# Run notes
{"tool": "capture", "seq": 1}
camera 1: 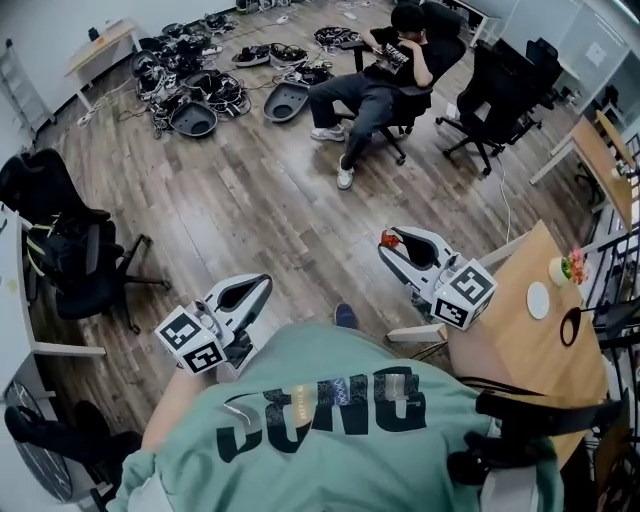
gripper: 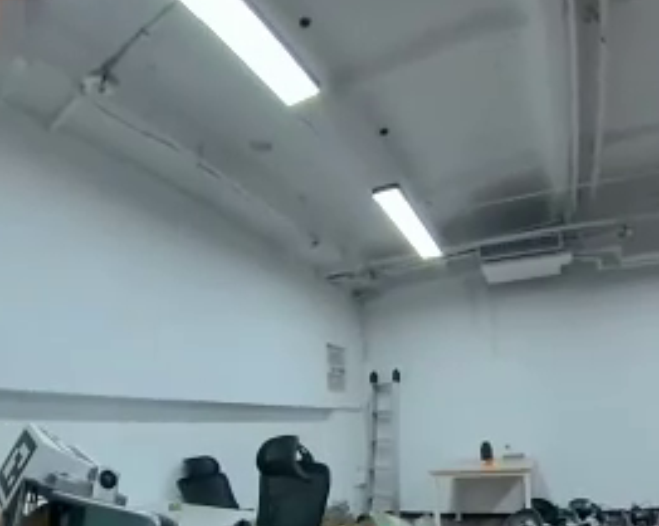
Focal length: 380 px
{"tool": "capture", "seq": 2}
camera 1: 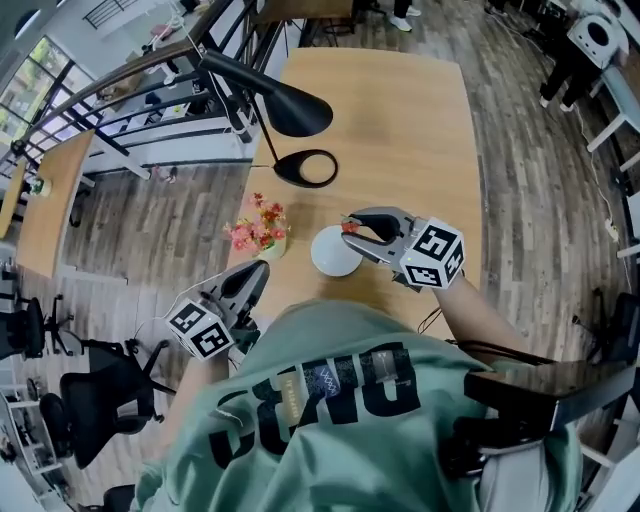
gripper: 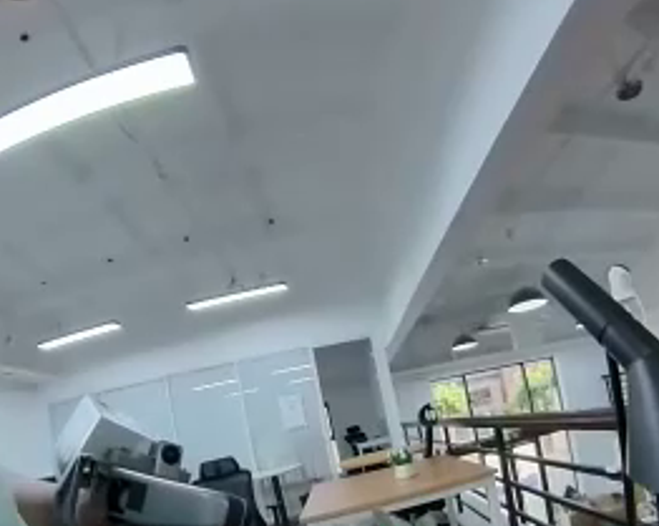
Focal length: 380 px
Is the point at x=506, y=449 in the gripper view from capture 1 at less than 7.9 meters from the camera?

Yes.

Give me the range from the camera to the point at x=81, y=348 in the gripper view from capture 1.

Close to 2.15 meters.

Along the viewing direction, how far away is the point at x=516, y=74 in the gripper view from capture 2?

About 1.32 meters.

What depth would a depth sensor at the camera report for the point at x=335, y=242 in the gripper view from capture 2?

The depth is 5.59 meters.

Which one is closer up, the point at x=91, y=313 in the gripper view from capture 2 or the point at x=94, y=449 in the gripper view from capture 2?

The point at x=94, y=449 in the gripper view from capture 2 is closer to the camera.

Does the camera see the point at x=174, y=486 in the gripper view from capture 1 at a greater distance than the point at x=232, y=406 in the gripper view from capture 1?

No.

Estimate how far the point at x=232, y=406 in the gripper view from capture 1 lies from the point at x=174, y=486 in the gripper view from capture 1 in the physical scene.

roughly 0.83 meters

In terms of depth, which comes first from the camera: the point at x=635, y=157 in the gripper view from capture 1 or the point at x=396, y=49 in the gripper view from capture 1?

Going with the point at x=396, y=49 in the gripper view from capture 1.

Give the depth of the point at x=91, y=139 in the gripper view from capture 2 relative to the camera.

The point at x=91, y=139 in the gripper view from capture 2 sits about 3.15 meters away.

